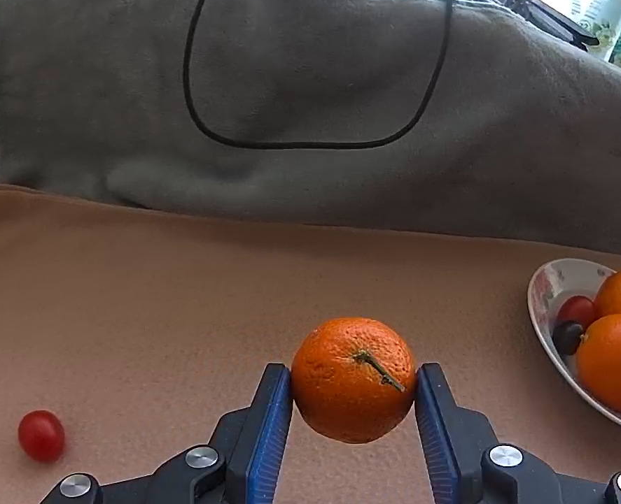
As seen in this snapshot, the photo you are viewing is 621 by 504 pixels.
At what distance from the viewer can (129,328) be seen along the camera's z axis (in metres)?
0.24

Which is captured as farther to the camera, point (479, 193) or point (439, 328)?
point (479, 193)

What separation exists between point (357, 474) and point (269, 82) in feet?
0.75

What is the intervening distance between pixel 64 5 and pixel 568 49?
0.36 meters

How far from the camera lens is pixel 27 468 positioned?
0.16 meters

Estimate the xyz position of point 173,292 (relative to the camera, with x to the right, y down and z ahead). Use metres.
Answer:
(-0.087, 0.025, 0.263)

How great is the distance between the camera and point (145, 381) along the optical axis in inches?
8.34

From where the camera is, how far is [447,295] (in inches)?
11.84

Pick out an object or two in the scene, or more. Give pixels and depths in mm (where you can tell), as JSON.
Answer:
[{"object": "stemmed mandarin", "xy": [354, 379], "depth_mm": 105}, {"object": "black cable", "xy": [321, 145]}, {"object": "grey blanket", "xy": [292, 80], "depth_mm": 252}, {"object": "peach-coloured cloth", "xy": [151, 303], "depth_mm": 253}]

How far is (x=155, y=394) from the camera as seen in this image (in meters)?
0.21

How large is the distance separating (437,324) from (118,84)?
0.894ft

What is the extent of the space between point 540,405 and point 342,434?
190 mm

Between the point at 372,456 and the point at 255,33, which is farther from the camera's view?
the point at 255,33

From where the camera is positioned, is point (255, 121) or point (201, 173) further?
point (201, 173)

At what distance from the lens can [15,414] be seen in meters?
0.18

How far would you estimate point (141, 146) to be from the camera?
0.29m

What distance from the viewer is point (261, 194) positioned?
0.972 ft

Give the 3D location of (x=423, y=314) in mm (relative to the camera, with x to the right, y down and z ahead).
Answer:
(77, 42, 283)
